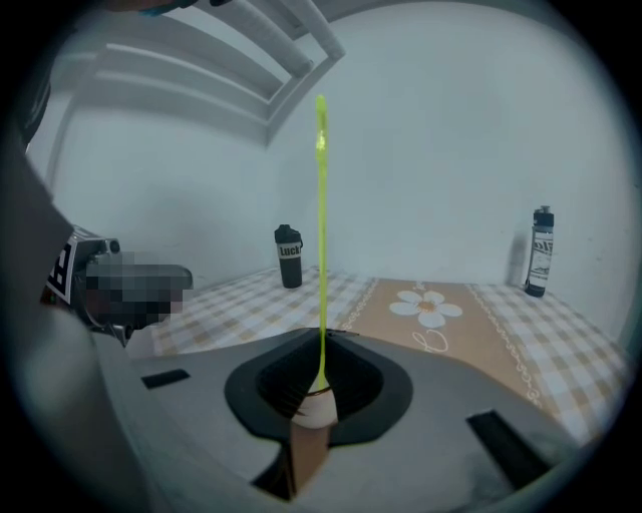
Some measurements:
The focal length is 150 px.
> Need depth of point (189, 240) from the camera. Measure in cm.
It's about 46.7 cm away.
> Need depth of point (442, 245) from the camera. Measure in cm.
It's about 42.9 cm away.
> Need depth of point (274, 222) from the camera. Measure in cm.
It's about 79.3 cm away.
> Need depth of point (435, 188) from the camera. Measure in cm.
It's about 41.0 cm away.
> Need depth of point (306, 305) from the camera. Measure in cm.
It's about 38.9 cm away.
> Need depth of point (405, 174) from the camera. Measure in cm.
It's about 44.9 cm away.
